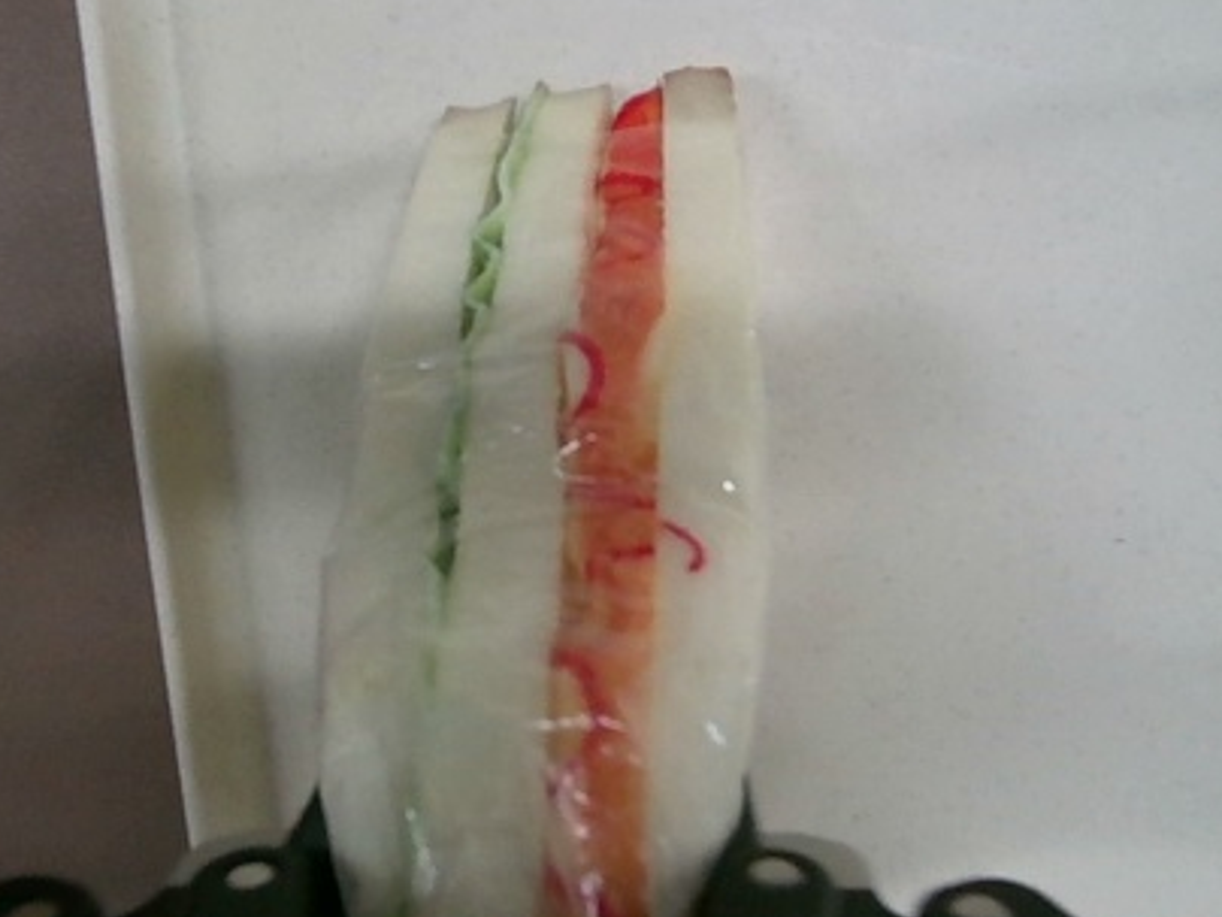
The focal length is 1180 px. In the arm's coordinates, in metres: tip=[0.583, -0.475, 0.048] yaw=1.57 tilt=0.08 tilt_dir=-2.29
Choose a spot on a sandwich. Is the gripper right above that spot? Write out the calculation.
Sandwich: at (558, 624)
Where the gripper would land: (550, 772)
Error right in the picture ≈ 0.006 m
Error up in the picture ≈ 0.033 m
Picture right, in the arm's axes = (cos(yaw), sin(yaw)) = (cos(1.57), sin(1.57)) = (0.001, 1.000)
Picture up, in the arm's axes = (-sin(yaw), cos(yaw)) = (-1.000, 0.001)
Move = error right · picture right + error up · picture up = 0.006 · (0.001, 1.000) + 0.033 · (-1.000, 0.001) = (-0.033, 0.006) m
Goal = tip + move = (0.583, -0.475) + (-0.033, 0.006) = (0.550, -0.469) m
Length of the move = √((-0.033)² + 0.006²) = 0.034 m
Lined up (within 0.02 m)? 0.034 ≥ 0.02, so no
